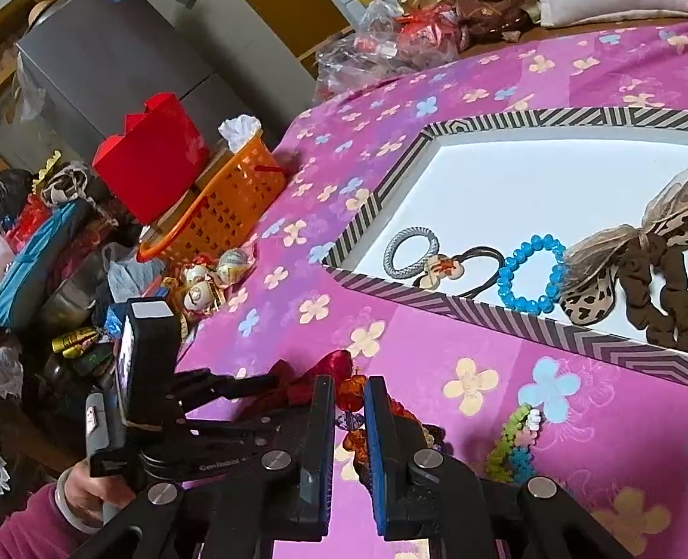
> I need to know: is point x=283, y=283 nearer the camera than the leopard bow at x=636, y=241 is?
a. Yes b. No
b
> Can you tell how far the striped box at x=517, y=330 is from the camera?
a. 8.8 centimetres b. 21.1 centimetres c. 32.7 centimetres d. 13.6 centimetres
b
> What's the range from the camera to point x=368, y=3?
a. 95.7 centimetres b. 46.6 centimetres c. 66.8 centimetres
a
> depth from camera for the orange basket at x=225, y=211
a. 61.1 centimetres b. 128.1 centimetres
a
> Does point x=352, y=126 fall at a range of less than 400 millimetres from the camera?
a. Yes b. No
b
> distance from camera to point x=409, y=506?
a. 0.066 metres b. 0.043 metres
a
